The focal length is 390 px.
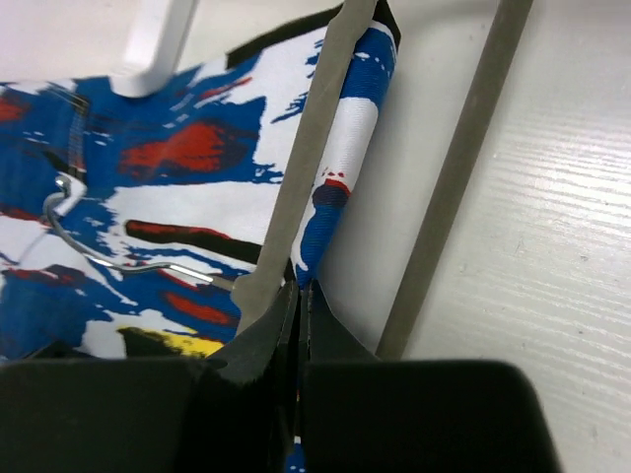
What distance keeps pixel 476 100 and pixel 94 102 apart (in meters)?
0.263

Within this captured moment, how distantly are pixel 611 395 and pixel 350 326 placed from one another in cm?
10.6

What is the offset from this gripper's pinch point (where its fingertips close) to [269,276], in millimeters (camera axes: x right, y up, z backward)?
(-14, 4, -9)

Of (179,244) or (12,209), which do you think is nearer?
(179,244)

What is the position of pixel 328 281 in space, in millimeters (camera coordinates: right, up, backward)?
(6, -22, -201)

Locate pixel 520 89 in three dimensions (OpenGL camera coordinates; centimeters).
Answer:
(8.7, 6.4, -16.5)

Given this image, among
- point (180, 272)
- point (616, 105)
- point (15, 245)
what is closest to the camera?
point (616, 105)

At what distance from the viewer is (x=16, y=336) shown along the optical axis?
250 mm

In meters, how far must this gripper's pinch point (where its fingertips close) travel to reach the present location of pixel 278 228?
0.027

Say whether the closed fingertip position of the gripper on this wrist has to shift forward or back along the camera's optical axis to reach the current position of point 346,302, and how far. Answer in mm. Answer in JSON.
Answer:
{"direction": "forward", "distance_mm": 46}

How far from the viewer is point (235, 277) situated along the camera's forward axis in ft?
0.600

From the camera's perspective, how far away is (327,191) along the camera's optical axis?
143 millimetres

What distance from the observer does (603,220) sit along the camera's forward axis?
0.481 ft

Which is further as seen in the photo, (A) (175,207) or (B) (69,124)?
(B) (69,124)

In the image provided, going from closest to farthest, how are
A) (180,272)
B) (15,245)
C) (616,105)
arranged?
(616,105), (180,272), (15,245)

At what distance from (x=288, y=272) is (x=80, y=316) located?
0.150 meters

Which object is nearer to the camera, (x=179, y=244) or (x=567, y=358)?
(x=567, y=358)

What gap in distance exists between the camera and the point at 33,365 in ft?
0.112

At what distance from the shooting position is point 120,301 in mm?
217

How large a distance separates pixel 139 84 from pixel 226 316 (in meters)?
0.182

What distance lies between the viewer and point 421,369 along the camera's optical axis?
0.033 m

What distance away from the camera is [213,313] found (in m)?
0.187

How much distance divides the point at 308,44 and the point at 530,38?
0.096 metres

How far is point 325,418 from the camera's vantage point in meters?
0.031

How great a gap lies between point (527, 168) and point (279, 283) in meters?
0.113

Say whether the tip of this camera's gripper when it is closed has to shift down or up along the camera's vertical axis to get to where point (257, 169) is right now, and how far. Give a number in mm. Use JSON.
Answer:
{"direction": "up", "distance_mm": 52}

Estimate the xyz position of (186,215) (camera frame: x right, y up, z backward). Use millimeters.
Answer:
(-70, 13, -210)
